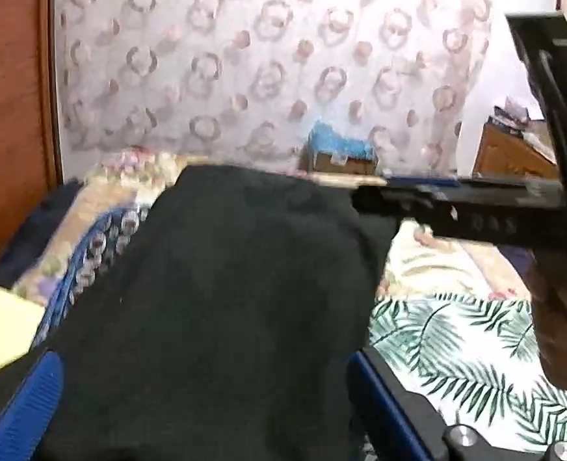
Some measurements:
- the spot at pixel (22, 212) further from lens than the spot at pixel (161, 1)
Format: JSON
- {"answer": false}
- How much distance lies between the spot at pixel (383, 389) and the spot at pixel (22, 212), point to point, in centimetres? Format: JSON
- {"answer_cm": 99.2}
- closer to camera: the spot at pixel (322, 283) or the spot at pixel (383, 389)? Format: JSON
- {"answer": "spot at pixel (383, 389)"}
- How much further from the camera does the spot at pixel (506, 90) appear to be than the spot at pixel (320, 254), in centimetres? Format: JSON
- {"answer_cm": 168.7}
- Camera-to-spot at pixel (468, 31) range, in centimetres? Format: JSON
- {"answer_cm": 175.3}
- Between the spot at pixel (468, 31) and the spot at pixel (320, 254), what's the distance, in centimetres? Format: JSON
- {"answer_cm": 208.0}
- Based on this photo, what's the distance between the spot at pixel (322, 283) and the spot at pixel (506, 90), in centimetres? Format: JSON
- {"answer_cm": 227.8}
